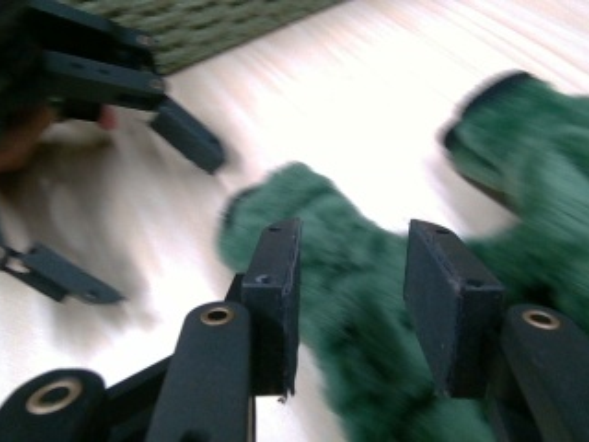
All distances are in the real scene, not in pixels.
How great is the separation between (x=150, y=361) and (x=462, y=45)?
0.851 feet

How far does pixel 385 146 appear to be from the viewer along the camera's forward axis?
8.51 inches

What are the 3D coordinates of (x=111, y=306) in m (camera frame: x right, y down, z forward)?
(-0.083, 0.039, 0.185)

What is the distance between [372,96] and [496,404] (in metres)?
0.204

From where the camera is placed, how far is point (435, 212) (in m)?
0.188

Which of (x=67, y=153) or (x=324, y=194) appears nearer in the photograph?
(x=324, y=194)

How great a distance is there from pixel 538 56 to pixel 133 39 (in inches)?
9.27

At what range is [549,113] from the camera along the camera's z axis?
155 mm

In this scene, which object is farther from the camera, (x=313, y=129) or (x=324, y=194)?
(x=313, y=129)

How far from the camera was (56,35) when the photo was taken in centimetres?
18.0

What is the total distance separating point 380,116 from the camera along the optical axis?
0.229m

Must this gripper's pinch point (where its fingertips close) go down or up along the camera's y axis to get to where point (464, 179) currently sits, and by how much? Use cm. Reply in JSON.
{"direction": "up", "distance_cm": 2.7}

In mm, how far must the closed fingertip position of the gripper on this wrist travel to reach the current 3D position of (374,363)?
41

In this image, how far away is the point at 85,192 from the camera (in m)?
0.228

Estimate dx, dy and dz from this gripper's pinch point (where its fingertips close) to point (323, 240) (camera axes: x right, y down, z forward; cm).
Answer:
(-0.4, 0.1, 3.9)

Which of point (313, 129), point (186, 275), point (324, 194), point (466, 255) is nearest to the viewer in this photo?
point (466, 255)

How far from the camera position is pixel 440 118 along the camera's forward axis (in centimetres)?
22.2

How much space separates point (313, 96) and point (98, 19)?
0.390 ft

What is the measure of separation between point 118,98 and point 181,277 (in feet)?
0.295

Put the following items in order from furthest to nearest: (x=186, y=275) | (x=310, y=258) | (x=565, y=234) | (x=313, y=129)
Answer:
(x=313, y=129) → (x=186, y=275) → (x=310, y=258) → (x=565, y=234)

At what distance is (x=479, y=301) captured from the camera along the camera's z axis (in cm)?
6.9

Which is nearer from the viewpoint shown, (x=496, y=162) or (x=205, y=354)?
(x=205, y=354)

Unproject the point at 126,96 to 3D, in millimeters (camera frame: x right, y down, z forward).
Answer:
(-80, -59, 194)

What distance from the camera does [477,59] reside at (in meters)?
0.246

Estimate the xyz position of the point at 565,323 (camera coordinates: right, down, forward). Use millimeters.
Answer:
(45, 17, 64)

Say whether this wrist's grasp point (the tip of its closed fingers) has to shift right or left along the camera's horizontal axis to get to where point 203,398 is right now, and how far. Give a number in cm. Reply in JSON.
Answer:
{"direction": "left", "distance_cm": 2.6}

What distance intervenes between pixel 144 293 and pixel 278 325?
0.134 m
